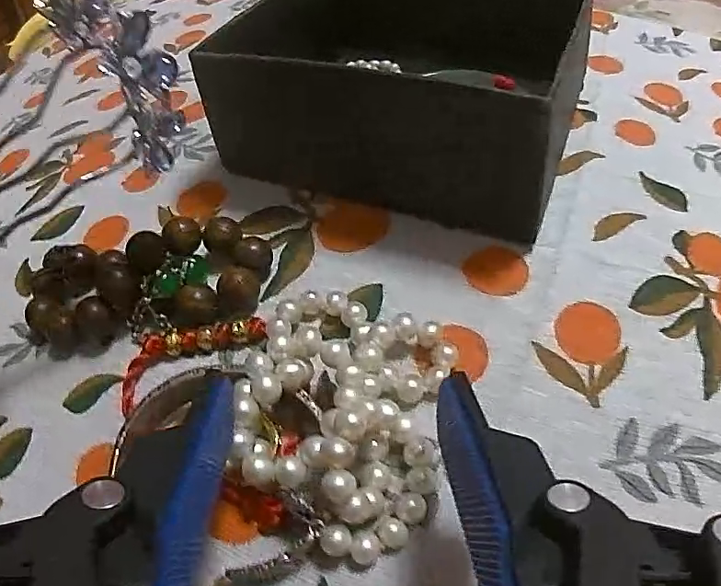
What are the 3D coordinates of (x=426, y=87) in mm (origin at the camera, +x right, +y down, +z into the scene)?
(19, -58, 154)

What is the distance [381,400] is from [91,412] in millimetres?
91

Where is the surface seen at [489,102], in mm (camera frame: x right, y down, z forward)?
(36, -52, 148)

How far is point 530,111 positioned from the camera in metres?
0.144

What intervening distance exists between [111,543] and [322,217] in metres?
0.150

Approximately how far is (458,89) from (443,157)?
2.6 centimetres

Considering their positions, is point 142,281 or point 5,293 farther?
point 5,293

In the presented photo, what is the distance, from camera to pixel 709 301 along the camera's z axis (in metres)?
0.159

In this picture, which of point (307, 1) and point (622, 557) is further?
point (307, 1)

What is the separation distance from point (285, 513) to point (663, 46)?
305 millimetres

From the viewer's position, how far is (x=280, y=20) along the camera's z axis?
22.4 centimetres

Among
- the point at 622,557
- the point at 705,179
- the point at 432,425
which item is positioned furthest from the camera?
the point at 705,179

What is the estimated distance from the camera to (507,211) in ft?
0.576

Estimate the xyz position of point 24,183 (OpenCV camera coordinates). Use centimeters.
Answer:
(-17.1, -5.3, 24.8)

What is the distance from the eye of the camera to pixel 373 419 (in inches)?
5.19

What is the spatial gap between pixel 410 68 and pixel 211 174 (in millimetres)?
115

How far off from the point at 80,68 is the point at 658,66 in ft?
1.191

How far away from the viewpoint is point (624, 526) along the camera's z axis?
72 millimetres

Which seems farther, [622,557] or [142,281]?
[142,281]

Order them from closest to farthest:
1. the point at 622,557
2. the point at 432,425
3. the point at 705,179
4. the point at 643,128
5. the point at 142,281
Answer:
the point at 622,557
the point at 432,425
the point at 142,281
the point at 705,179
the point at 643,128

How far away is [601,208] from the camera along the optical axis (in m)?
0.191

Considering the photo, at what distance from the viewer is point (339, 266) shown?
18.8 cm

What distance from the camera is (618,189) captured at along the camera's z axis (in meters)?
0.197
